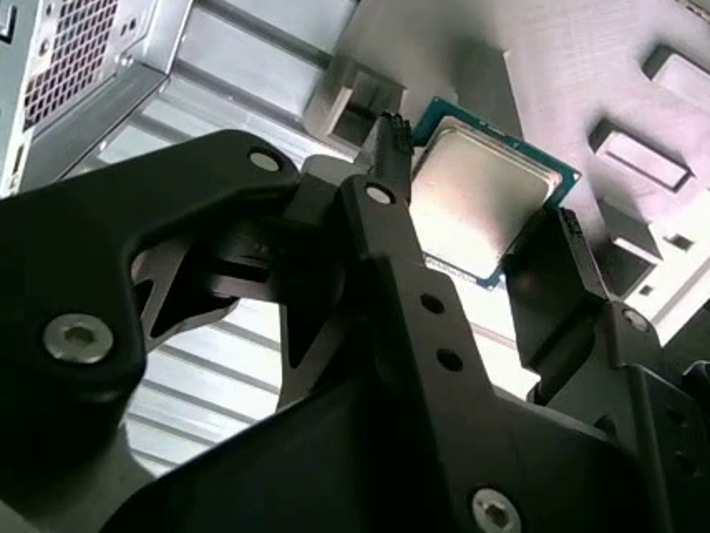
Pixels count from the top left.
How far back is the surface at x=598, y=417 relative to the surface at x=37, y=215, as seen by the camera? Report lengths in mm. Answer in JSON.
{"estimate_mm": 20}
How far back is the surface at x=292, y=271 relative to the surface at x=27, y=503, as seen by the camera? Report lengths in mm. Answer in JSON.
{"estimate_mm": 49}
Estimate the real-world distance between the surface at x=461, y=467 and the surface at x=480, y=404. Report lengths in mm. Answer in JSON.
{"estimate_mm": 11}
